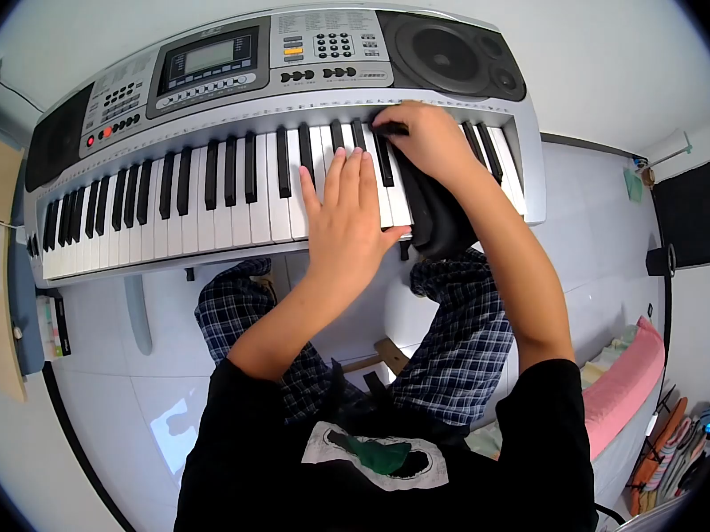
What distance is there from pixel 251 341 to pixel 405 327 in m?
0.688

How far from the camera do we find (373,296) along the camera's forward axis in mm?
941

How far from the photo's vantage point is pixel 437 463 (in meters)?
0.228

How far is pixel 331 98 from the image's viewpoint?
10.75 inches

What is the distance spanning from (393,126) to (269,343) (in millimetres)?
284

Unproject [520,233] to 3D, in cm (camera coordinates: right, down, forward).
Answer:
(17.1, -3.2, 24.2)

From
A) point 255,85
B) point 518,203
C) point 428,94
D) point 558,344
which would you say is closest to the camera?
point 558,344

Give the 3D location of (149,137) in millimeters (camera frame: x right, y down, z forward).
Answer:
(-266, -164, 248)

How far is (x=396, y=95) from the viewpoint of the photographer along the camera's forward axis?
282 mm

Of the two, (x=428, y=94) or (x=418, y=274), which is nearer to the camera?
(x=428, y=94)

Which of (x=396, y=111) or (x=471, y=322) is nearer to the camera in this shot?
(x=396, y=111)

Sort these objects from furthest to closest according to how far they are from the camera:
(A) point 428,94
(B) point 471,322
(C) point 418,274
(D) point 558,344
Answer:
1. (C) point 418,274
2. (B) point 471,322
3. (A) point 428,94
4. (D) point 558,344

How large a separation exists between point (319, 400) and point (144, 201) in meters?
0.439

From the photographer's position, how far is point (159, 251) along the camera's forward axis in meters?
0.276

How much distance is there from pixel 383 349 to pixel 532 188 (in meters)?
0.671

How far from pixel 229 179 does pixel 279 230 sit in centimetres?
9.0

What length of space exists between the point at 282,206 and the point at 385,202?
11.8 centimetres

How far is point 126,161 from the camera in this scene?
0.881 ft

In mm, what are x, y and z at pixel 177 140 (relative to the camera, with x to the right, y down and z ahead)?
(-237, -166, 278)

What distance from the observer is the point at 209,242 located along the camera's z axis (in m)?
0.284

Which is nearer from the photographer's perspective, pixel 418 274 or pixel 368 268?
pixel 368 268

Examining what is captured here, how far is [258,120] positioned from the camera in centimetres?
30.1

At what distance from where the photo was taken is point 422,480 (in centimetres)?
20.7
